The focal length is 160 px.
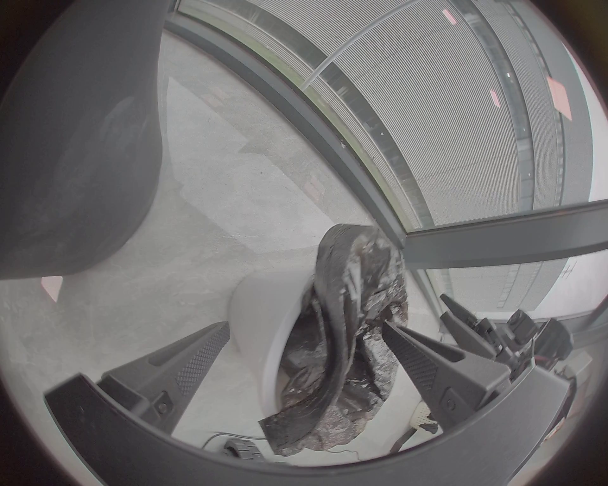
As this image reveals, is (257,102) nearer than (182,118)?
No

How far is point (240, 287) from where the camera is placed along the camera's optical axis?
0.293 m

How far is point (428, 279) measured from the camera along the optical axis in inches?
36.65

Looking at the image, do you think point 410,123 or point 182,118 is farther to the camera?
point 410,123

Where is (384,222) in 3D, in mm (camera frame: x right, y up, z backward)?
(321, 88, -620)

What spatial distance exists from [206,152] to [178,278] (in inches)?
10.19

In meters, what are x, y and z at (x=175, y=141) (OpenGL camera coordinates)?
(-0.265, 0.210, -0.248)

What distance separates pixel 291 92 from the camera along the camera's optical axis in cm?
38.7

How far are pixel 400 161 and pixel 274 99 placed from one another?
44.0cm

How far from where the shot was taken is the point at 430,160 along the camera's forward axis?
404mm

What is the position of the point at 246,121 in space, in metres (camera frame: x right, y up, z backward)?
(-0.148, 0.313, -0.348)

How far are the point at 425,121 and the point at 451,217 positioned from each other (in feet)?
1.312

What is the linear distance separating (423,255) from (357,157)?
474 millimetres

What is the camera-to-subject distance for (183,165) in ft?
0.853

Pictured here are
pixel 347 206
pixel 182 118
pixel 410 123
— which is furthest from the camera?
pixel 347 206

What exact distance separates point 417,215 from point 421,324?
2.791 feet

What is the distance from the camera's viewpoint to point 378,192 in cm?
59.2

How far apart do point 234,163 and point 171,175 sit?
0.135 metres

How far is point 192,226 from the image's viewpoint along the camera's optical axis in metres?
0.267

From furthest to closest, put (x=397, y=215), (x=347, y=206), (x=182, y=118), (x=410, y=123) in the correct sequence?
1. (x=397, y=215)
2. (x=347, y=206)
3. (x=410, y=123)
4. (x=182, y=118)

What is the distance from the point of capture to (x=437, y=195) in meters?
0.484

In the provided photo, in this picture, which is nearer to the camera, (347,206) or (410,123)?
(410,123)

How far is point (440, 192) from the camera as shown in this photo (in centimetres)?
46.8
